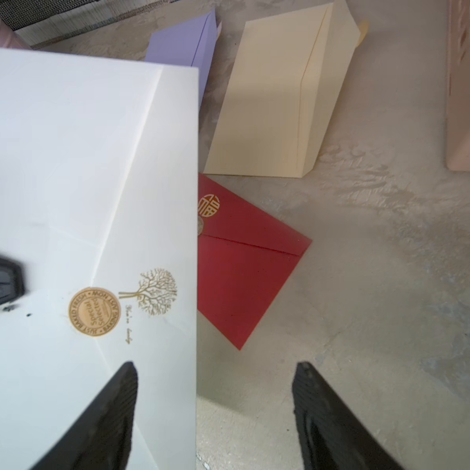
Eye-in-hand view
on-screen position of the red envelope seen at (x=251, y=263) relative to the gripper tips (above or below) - above
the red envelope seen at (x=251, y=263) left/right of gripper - right
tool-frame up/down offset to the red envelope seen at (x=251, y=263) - 49mm down
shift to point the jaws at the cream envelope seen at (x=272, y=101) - 63mm to the right and 78mm up
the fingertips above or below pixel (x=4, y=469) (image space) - above
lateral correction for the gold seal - left
